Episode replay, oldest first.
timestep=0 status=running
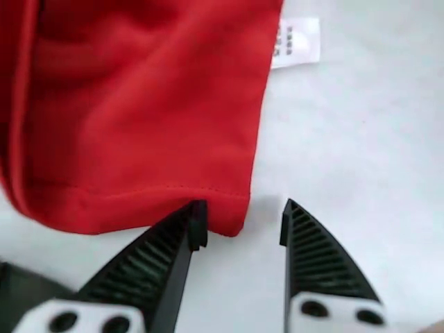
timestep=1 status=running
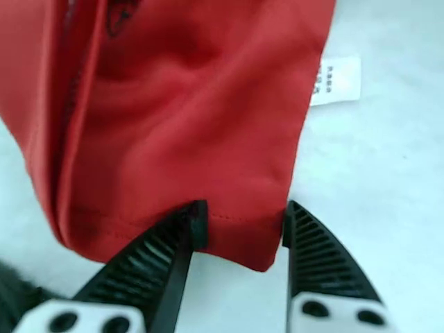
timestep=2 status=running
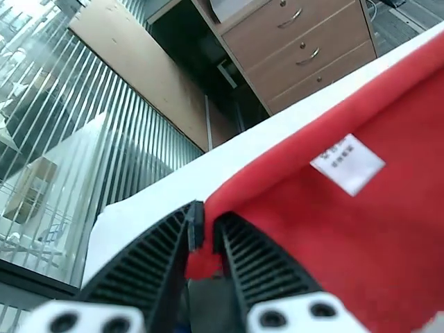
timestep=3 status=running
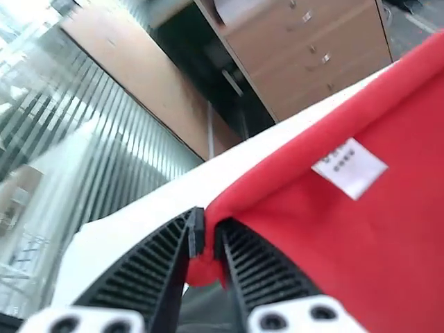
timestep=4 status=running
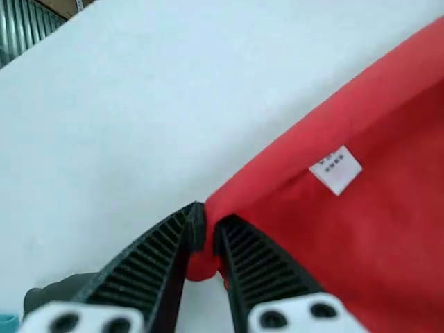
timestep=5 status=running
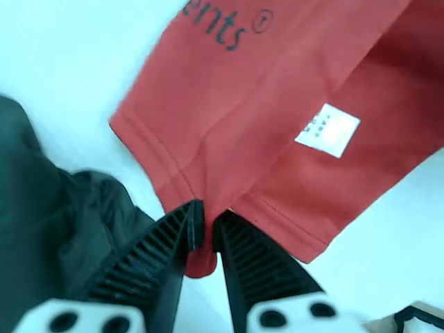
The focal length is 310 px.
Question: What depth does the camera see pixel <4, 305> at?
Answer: 18.0 centimetres

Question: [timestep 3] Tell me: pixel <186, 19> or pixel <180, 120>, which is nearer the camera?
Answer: pixel <180, 120>

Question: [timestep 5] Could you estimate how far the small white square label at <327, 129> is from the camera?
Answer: 19.5 centimetres

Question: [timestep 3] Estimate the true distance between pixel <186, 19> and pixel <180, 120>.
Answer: 69.5 centimetres

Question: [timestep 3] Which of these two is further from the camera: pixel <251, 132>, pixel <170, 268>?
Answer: pixel <251, 132>

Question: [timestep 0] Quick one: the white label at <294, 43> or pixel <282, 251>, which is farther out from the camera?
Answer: pixel <282, 251>

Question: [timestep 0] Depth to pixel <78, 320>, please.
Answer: 7.1 centimetres

